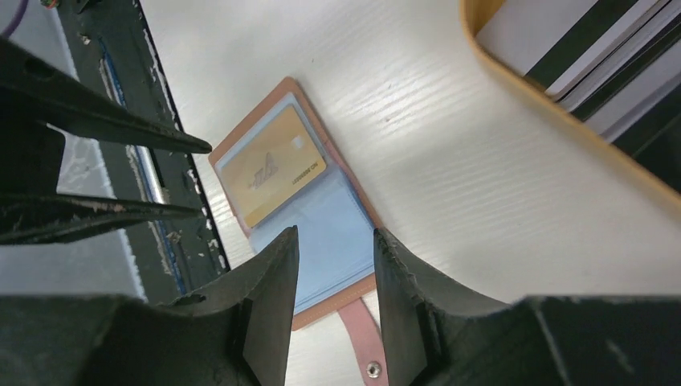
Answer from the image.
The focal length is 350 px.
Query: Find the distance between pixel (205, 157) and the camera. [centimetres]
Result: 30
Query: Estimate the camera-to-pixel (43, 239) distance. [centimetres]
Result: 15
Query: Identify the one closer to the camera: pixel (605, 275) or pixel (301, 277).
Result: pixel (605, 275)
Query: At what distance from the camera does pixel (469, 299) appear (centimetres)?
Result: 7
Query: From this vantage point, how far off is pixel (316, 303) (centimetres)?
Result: 25
